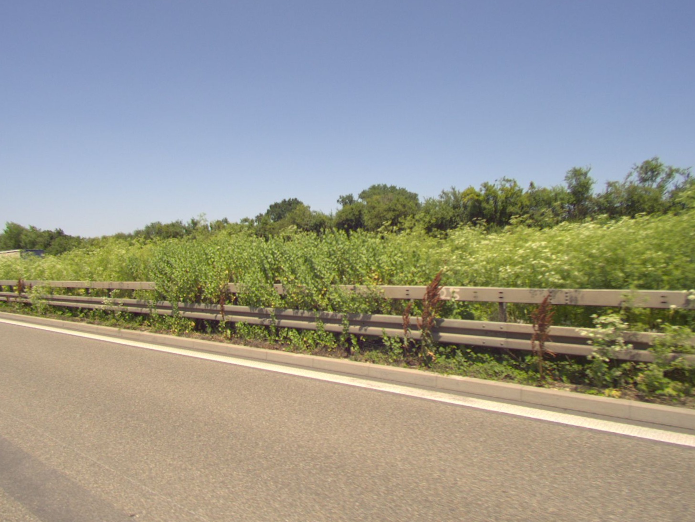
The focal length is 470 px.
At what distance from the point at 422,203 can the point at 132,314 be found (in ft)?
87.7

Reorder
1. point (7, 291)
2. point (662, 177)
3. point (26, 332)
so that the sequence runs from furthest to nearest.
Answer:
point (662, 177), point (7, 291), point (26, 332)

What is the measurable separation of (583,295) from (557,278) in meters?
0.73

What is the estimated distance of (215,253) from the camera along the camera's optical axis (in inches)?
379

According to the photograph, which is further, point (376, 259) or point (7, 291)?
point (7, 291)

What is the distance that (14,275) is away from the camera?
1800cm

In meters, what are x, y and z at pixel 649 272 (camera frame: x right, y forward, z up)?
(3.31, 5.57, -0.12)

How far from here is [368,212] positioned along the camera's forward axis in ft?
132

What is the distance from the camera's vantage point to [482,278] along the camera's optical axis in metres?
6.88

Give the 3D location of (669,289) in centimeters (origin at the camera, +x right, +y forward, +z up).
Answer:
(338, 534, -29)

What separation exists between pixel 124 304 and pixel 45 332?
222 centimetres

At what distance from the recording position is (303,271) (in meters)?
7.75

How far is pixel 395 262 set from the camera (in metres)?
7.52

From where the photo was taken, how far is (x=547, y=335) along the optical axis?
17.4ft

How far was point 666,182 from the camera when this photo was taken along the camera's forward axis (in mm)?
28668

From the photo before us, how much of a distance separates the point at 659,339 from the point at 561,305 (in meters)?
1.23

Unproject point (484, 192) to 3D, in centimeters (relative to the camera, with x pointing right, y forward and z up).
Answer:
(915, 3305, 448)

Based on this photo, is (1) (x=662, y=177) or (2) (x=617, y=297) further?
(1) (x=662, y=177)

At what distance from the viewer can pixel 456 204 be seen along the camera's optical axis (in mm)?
34796

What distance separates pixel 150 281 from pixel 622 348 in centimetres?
972

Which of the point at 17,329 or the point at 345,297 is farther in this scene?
the point at 17,329

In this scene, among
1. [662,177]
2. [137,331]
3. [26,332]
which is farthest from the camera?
[662,177]

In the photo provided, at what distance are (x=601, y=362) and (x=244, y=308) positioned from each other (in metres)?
5.83
